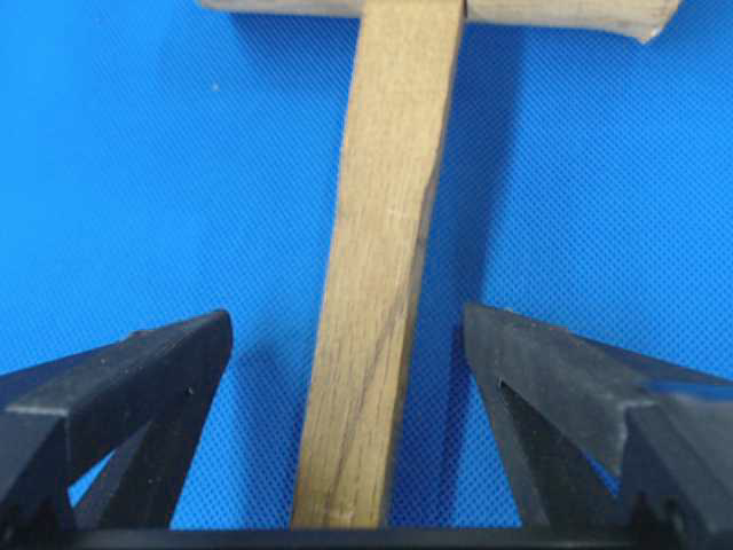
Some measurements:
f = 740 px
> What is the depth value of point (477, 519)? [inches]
5.6 inches
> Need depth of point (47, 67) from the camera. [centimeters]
19.4 centimeters
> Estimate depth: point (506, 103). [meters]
0.169 meters
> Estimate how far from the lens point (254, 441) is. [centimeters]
15.4 centimeters
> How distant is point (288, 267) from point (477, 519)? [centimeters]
6.6 centimeters
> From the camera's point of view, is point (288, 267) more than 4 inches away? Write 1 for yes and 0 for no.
1
